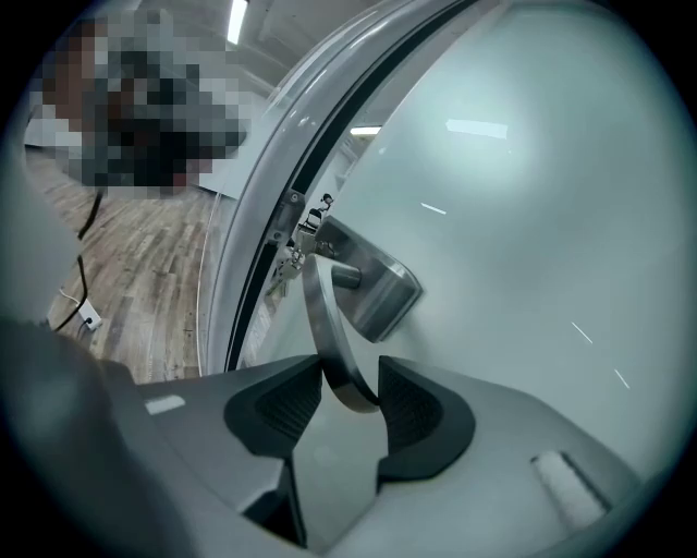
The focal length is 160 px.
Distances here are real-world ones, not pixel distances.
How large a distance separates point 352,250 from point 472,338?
0.139 meters

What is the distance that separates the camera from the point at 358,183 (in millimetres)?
200

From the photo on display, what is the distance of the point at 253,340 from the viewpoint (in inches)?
45.41

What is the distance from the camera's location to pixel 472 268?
4.55 inches

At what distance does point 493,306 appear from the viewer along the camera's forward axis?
115 millimetres

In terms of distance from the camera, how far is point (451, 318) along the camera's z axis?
0.119 metres

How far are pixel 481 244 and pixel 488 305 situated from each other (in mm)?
52

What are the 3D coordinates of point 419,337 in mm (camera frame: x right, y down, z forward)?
(61, 55, 135)

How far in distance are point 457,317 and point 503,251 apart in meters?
0.064

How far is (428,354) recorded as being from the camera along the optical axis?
13.0 cm

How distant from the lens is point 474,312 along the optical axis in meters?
0.115

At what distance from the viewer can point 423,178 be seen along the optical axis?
147mm

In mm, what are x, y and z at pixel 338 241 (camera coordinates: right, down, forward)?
(-15, -40, 188)

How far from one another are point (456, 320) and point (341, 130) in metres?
0.268

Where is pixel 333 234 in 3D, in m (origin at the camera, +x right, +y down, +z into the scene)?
(-0.021, -0.050, 0.195)

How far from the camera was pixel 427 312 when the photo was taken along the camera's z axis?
0.138 metres

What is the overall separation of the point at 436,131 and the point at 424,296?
0.624ft
